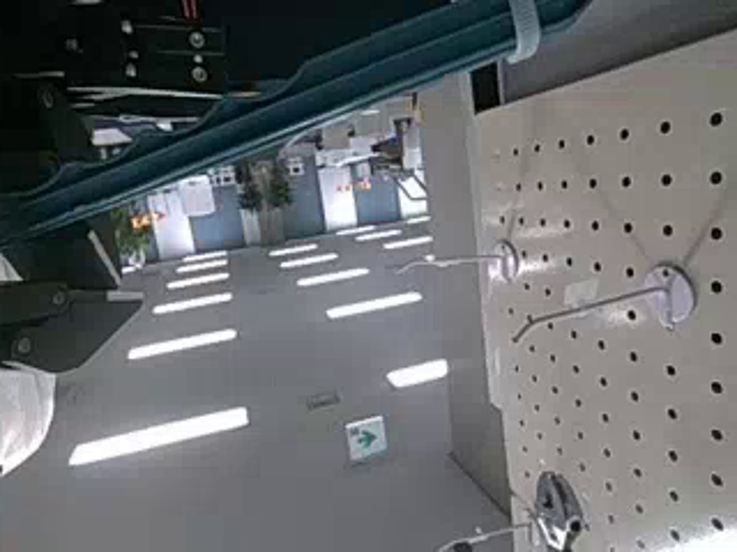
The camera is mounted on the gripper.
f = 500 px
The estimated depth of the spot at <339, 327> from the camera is 176.1 in.
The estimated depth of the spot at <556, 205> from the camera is 15.1 in.
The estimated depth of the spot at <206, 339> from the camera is 177.5 in.
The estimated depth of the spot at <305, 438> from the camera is 122.8 in.
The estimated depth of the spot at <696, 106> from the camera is 10.4 in.
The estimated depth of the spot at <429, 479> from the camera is 106.4 in.
